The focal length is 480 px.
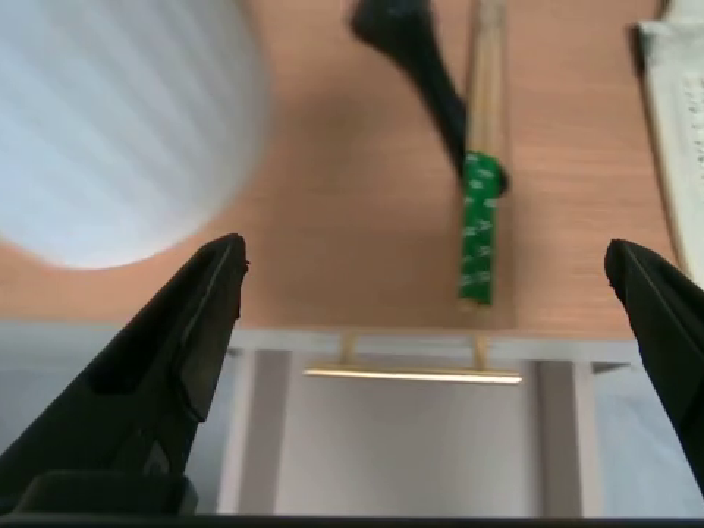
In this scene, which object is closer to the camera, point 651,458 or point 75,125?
point 75,125

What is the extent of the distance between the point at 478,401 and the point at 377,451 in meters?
0.138

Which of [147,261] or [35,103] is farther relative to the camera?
[147,261]

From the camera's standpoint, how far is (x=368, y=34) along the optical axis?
0.247 meters

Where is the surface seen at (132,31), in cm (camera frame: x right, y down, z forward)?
(-7.1, -7.6, 16.2)

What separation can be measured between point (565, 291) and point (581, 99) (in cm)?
9.9

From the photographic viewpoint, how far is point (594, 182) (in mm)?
210

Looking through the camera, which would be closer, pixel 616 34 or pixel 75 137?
pixel 75 137

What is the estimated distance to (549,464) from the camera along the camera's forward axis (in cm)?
54.2

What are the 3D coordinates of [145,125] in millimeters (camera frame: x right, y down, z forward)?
(-75, -51, 182)

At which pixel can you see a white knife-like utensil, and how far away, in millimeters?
[703,147], 197 millimeters

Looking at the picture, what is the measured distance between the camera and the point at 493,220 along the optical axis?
0.659 feet

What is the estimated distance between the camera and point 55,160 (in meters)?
0.164

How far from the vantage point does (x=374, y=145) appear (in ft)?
0.752

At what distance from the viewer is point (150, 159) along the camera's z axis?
0.191 metres

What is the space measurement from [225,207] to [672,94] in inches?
8.36

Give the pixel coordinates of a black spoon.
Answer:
(418, 74)

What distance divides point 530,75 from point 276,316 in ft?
0.560

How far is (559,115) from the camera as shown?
0.224 meters
